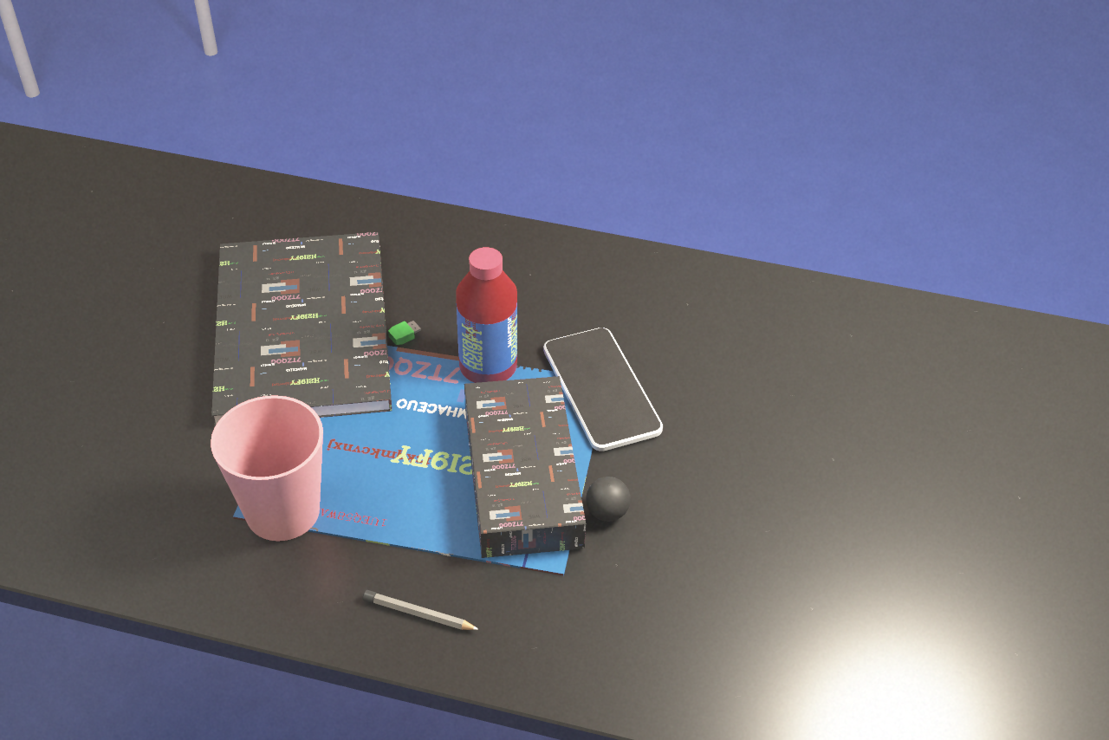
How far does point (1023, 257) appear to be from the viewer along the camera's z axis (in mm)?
2470

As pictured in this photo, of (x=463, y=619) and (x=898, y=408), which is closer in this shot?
(x=463, y=619)

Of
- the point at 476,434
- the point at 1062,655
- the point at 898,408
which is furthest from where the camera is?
the point at 898,408

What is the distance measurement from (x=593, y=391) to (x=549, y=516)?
0.178 metres

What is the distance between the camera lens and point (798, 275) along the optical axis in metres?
1.397

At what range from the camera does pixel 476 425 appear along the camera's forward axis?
119.2 cm

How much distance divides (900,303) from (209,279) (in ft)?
2.361

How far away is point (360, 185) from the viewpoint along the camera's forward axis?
101.43 inches

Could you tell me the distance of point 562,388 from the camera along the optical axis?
1.272 metres

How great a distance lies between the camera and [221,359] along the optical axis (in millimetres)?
1270

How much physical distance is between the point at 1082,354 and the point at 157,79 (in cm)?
210.8

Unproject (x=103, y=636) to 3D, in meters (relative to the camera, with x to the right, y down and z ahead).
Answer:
(-0.639, 0.377, 1.871)

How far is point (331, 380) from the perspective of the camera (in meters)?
1.253

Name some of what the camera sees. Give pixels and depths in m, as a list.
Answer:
- ball (608,498): 1.143 m
- cup (269,451): 1.158 m

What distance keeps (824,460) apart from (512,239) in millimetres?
424

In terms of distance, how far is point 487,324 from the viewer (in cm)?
121.6

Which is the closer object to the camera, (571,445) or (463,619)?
(463,619)

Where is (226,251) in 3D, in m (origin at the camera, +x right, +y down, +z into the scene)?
(-0.342, -0.123, 1.376)
